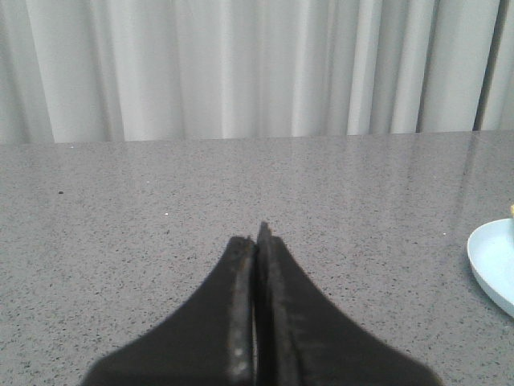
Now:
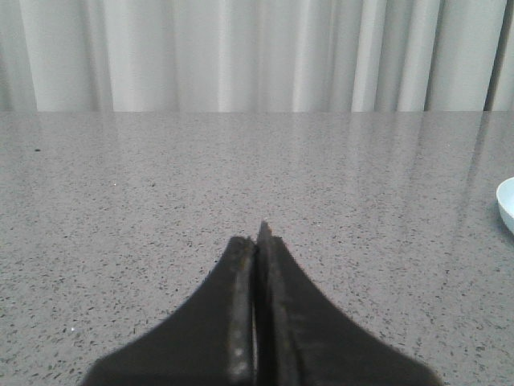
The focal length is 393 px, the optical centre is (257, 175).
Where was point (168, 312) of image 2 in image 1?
hidden
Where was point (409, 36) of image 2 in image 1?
[401, 62]
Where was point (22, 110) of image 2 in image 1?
[39, 139]
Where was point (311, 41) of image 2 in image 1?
[308, 71]
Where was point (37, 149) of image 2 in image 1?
[60, 190]
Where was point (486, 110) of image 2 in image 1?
[475, 130]
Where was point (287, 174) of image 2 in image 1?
[286, 214]
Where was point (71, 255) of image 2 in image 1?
[104, 311]
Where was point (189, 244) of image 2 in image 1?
hidden
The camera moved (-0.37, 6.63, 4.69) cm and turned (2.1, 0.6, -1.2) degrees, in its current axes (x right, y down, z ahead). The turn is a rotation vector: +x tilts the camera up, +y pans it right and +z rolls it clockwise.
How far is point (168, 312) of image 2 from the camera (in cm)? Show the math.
Same point in image 1: hidden, so can't triangulate
Depth by eye ≈ 22.6 cm
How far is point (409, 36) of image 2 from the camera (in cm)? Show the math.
Same point in image 1: (401, 62)
Lens distortion: small
Corrected for the turn = (401, 62) rotated by (-2.1, -0.6, 1.2) degrees = (397, 81)
Shift in y = 81 − 36 = 45 px
Pixels from centre = 81 − 175 = -94 px
Depth = (focal length × move down − pixels from centre × move ahead) ÷ shift = (393 × 6.63 − (-94) × 4.69) ÷ 45 = (2605.59 − (-440.86)) ÷ 45 = 3046.45 ÷ 45 = 67.7 cm
